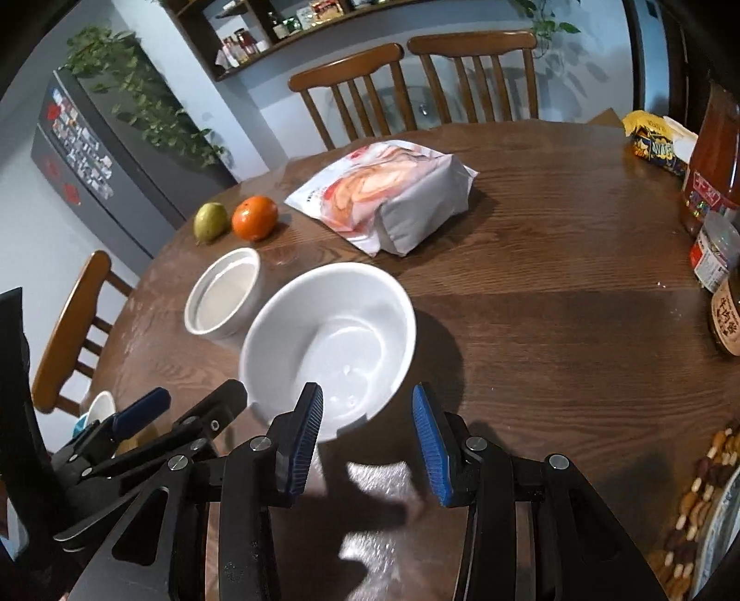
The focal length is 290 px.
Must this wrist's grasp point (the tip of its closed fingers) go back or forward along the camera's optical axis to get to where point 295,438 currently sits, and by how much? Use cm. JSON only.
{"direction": "back", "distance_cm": 4.6}

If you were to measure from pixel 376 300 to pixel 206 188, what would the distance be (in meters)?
1.414

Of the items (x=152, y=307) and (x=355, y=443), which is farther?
(x=152, y=307)

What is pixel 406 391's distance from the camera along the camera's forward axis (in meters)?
0.180

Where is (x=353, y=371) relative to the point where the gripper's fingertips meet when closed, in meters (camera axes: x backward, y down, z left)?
(-0.068, 0.002, 0.011)

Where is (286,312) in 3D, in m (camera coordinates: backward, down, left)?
(-0.202, -0.003, 0.059)

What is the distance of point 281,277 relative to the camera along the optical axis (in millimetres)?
289

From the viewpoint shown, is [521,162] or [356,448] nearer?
[356,448]

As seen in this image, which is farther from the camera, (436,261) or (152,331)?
(152,331)

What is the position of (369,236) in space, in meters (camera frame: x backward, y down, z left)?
(-0.221, -0.064, -0.002)

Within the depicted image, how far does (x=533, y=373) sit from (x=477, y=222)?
146 millimetres

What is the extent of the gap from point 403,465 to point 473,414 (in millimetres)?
52

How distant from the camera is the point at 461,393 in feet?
0.546

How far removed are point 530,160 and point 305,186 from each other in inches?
11.61

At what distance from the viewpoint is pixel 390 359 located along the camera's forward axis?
18.1cm

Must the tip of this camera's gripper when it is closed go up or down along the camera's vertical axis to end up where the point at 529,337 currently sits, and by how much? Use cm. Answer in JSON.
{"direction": "up", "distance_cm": 2.3}

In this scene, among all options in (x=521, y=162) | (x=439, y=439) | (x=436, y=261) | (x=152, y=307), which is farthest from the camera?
(x=152, y=307)

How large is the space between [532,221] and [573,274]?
6.6 centimetres

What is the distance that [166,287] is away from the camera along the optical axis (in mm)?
405

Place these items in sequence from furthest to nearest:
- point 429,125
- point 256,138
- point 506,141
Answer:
point 256,138, point 429,125, point 506,141

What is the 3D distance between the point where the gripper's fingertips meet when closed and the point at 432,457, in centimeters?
5.2

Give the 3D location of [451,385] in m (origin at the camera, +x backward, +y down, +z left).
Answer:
(-0.172, 0.043, -0.053)

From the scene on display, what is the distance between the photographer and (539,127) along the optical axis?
296 mm

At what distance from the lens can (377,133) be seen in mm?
948

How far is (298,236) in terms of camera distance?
320 millimetres

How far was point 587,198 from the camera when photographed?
206 millimetres

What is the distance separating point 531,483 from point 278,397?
0.159 meters
